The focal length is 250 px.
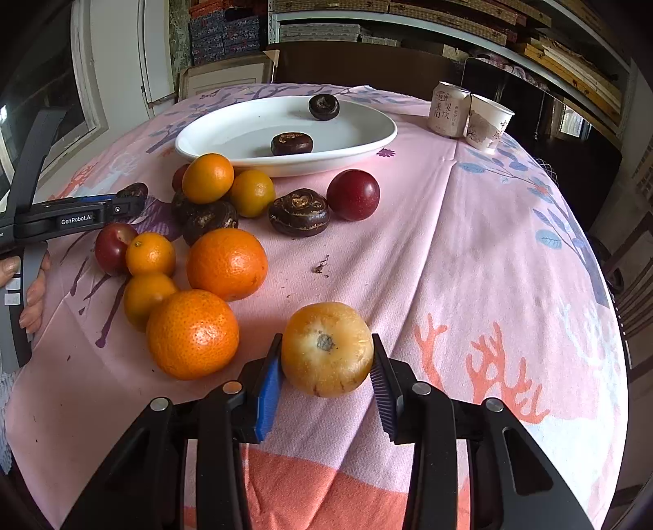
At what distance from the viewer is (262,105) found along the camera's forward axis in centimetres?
31.6

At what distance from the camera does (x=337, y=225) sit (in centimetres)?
18.5

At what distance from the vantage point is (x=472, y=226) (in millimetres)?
188

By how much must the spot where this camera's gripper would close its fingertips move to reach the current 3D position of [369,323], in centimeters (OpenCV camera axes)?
(2.1, -1.1, 0.7)

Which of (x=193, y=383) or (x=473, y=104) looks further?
(x=473, y=104)

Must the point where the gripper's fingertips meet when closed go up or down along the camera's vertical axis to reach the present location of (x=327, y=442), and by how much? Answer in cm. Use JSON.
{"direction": "down", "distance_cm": 3.9}

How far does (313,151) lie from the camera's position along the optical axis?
24.7 cm

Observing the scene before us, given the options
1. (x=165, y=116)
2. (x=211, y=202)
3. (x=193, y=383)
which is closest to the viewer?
(x=193, y=383)

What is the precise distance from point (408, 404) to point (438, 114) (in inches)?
16.22

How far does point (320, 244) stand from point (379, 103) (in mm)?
408

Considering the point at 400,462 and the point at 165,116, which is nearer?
the point at 400,462

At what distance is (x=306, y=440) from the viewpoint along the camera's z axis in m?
0.098

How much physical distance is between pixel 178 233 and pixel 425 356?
19.9 cm

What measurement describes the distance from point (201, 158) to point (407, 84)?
1118 mm

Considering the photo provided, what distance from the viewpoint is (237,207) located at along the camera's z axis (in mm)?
171

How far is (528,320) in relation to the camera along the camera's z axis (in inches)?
5.29

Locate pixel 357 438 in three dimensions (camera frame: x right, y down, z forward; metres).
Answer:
(0.014, 0.075, 0.099)

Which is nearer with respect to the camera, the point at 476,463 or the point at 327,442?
the point at 476,463

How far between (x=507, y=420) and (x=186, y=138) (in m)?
0.352

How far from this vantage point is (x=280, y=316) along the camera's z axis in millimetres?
139

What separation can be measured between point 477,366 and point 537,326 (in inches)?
2.62

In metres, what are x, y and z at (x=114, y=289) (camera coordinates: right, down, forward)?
(-0.166, 0.009, 0.143)

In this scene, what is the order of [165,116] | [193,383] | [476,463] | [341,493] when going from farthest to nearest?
[165,116] → [193,383] → [341,493] → [476,463]

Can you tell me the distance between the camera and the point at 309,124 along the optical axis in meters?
0.301

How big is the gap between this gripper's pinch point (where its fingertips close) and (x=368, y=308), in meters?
0.032

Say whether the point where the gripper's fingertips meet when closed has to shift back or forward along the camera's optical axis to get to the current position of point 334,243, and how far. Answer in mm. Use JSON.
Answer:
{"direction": "forward", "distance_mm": 45}

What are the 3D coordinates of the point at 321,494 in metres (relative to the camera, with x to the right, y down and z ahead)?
(-0.003, 0.096, 0.081)
